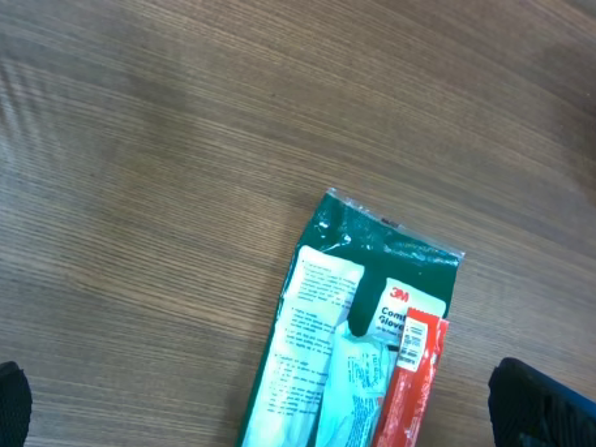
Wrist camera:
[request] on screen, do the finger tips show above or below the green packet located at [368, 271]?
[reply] Below
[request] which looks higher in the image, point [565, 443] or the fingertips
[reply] The fingertips
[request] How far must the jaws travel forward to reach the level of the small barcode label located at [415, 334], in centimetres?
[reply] 18.4 cm
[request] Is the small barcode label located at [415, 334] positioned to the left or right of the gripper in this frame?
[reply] Right
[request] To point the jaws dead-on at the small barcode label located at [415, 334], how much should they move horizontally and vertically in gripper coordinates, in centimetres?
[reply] 11.0 cm right, 13.5 cm down
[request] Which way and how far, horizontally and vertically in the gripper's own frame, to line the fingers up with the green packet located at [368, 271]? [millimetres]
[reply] 73 mm right, 90 mm down
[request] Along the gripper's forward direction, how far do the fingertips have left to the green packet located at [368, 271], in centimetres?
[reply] 20.1 cm
